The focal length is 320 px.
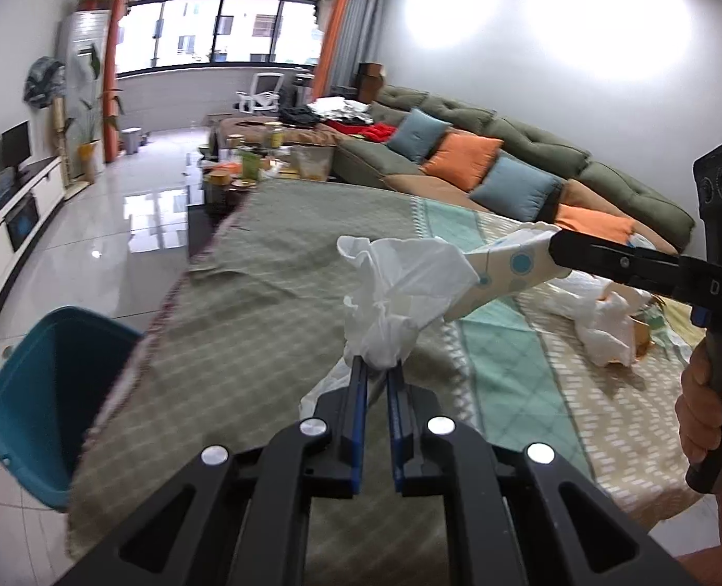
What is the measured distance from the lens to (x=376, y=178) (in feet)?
5.966

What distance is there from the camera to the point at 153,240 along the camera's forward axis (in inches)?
58.71

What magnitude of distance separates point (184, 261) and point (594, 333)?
1600 mm

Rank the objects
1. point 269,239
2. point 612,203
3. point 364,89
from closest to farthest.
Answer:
point 269,239 → point 612,203 → point 364,89

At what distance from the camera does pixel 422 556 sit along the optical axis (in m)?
0.113

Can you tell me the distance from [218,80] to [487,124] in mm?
3604

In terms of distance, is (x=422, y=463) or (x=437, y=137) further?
(x=437, y=137)

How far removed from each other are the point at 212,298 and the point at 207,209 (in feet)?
3.157

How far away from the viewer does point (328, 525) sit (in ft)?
0.388

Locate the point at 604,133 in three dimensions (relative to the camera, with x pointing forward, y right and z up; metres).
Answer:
(1.263, 1.380, 0.907)

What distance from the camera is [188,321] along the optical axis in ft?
0.628

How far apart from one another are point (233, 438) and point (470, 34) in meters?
2.959

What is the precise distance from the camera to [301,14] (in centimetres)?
324.9

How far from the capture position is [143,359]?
0.531 ft

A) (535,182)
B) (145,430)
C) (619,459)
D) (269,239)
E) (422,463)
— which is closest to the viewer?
(422,463)

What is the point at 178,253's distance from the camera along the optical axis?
1.441 metres

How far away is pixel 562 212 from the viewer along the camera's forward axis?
1.303 meters

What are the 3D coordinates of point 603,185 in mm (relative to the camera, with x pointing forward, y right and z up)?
(1201, 1211, 536)

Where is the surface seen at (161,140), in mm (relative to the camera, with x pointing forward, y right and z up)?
(3103, -2516, 1855)

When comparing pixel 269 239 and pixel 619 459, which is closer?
pixel 619 459

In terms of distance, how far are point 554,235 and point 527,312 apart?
165 millimetres

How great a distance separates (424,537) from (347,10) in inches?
157.19

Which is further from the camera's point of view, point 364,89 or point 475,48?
point 364,89
